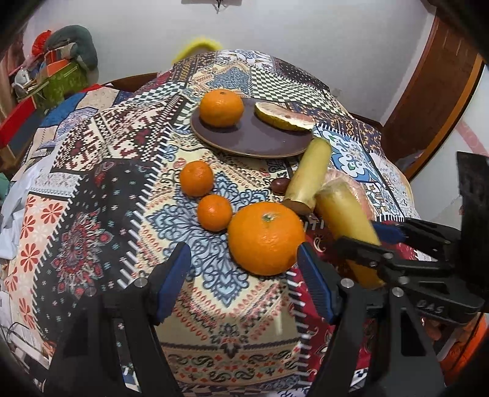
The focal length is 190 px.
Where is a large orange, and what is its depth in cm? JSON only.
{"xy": [265, 233], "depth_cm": 13.4}
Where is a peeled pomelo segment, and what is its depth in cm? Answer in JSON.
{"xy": [270, 113], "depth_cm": 29.3}
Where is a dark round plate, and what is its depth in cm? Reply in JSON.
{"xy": [253, 138], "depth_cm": 27.2}
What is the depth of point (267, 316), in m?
0.124
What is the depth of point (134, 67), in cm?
102.0
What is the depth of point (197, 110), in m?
0.281
